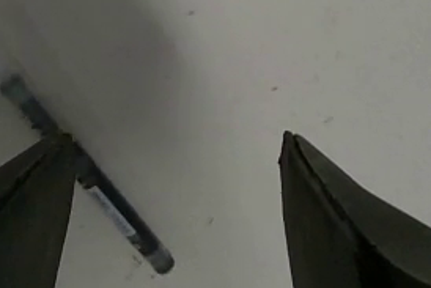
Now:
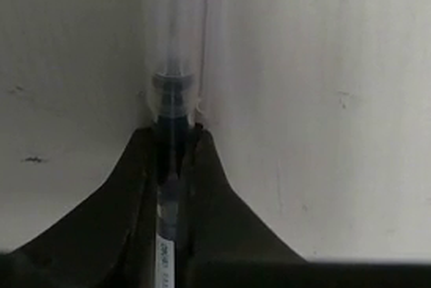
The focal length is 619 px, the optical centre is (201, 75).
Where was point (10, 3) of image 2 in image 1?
out of view
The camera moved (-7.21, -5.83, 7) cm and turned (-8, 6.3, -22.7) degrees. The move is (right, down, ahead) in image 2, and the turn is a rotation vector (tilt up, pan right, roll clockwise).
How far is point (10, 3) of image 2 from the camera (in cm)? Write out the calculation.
In image 1: out of view, so can't triangulate
Estimated depth ≈ 12.2 cm
